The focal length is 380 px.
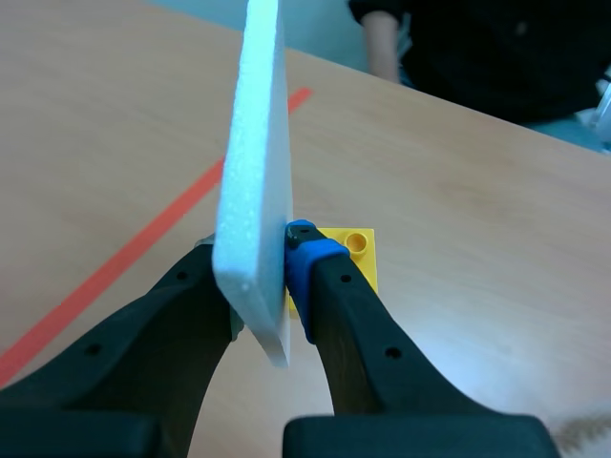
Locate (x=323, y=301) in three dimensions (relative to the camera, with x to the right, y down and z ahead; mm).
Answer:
(3, 18, 90)

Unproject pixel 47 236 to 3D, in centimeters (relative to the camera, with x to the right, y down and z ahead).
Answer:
(-24.2, 0.8, 33.8)

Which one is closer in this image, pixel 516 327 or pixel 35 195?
pixel 516 327

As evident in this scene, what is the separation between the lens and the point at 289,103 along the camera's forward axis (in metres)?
0.508

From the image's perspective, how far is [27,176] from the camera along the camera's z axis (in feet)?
1.255

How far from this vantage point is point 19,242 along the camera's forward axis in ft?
1.084

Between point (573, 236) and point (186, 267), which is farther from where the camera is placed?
point (573, 236)

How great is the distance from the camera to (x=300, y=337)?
300 mm

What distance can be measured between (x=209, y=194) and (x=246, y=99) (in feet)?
1.067

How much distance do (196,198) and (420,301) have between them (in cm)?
24.1

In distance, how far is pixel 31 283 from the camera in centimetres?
30.7

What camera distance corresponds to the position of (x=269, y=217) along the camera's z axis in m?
0.080

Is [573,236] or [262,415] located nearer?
[262,415]

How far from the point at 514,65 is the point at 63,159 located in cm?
71.7

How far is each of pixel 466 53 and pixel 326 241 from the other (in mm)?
723

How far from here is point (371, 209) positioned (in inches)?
15.61

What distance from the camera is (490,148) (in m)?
0.486
